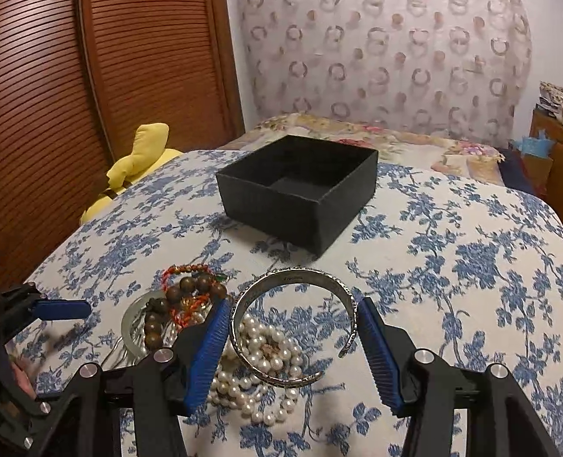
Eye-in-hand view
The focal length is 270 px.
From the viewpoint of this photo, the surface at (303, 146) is 334 millimetres away.
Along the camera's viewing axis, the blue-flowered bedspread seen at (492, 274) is 186 millimetres out.
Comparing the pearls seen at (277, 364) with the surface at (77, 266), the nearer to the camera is the pearls seen at (277, 364).
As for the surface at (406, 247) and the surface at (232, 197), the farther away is the surface at (232, 197).
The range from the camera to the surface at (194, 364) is 73 millimetres.
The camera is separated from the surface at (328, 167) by 322 millimetres.
